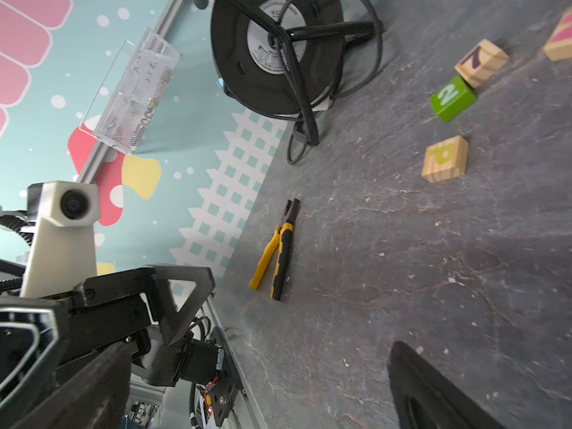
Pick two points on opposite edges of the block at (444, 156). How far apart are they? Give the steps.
Physical span: about 3.2 cm
Opposite edges: (441, 142), (449, 178)
Apparent span = sqrt((449 - 441)^2 + (178 - 142)^2) = 37 px
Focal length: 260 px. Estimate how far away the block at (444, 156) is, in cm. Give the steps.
Depth = focal length * physical span / apparent span = 260 * 3.2 / 37 = 22.5 cm
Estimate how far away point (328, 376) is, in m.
0.264
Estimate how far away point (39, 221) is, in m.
0.190
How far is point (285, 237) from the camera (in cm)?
44.9
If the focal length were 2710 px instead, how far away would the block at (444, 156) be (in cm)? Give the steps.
Depth = focal length * physical span / apparent span = 2710 * 3.2 / 37 = 234.4 cm
